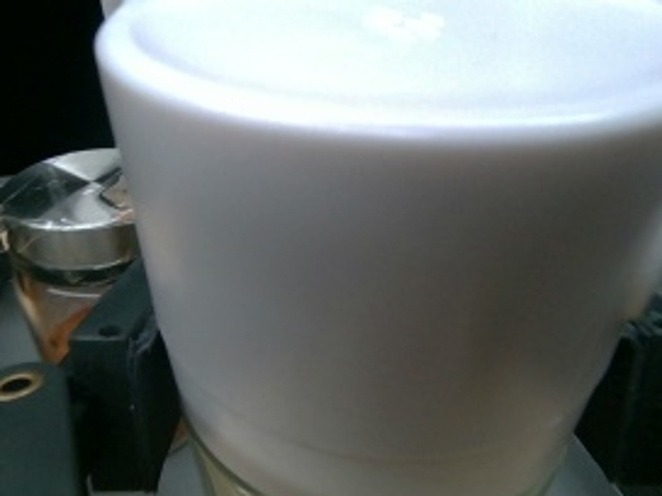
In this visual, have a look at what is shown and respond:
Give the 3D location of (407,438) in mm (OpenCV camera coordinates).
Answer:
(9, 22, 63)

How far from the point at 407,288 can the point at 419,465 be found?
1.12 inches

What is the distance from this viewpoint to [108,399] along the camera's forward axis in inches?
2.79

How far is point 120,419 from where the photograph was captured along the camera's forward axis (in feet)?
0.23

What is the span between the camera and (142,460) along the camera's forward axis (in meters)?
0.07

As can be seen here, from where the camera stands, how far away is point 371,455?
0.07 meters

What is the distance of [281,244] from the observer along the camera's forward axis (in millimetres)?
49

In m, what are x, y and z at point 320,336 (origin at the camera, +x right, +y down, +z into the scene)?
(-0.001, 0.009, 0.055)

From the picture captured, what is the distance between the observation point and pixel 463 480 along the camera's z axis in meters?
0.07

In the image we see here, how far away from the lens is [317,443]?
65 millimetres

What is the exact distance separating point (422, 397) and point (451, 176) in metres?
0.03

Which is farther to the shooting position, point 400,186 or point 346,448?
point 346,448

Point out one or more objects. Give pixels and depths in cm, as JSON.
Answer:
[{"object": "white lid", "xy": [407, 220], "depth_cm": 4.6}]

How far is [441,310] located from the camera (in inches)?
2.04
